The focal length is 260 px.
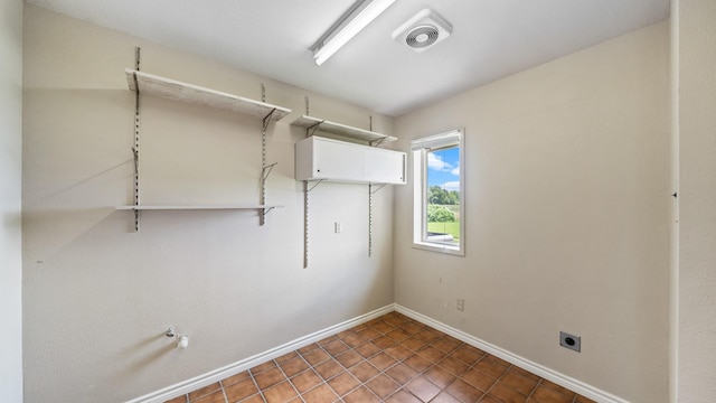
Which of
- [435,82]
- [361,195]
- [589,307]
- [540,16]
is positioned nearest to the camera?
[540,16]

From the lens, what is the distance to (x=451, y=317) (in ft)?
8.82

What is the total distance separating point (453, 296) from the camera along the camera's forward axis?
105 inches

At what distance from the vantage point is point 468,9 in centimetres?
148

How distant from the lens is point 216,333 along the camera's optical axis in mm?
2021

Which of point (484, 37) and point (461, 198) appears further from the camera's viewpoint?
point (461, 198)

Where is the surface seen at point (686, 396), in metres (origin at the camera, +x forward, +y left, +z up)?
(0.98, -1.24, -0.73)

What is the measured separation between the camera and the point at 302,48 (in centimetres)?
188

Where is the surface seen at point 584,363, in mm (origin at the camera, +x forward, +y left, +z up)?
(1857, -1615, -1153)

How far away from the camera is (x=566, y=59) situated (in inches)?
75.9

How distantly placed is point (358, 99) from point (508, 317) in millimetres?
2508

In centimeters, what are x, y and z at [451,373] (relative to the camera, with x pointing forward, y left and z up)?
(210, -75, -139)

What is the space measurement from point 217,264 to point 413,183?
7.14 feet

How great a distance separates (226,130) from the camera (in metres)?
2.05

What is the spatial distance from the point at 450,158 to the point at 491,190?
24.3 inches

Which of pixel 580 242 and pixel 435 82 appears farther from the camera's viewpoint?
pixel 435 82

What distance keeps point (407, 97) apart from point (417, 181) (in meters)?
0.96

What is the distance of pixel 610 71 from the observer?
175cm

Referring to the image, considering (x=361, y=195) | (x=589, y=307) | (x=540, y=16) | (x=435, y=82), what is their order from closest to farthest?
(x=540, y=16)
(x=589, y=307)
(x=435, y=82)
(x=361, y=195)

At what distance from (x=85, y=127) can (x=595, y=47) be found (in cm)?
335

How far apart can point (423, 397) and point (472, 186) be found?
180 cm

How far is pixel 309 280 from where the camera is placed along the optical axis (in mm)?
2537
